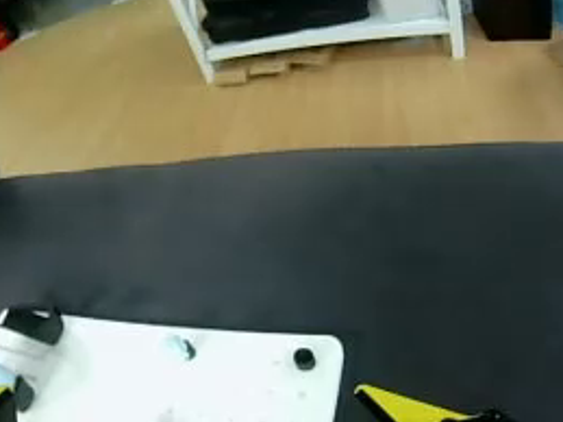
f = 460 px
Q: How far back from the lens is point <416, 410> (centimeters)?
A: 9.4 cm, roughly.
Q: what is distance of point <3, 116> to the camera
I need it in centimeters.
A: Estimated at 255.2 cm.
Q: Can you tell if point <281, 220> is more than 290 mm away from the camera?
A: Yes.
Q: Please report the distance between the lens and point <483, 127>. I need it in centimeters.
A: About 143.0 cm.
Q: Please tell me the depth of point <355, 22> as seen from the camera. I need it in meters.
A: Close to 1.803 m.
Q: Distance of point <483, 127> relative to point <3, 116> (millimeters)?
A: Around 2727 mm.
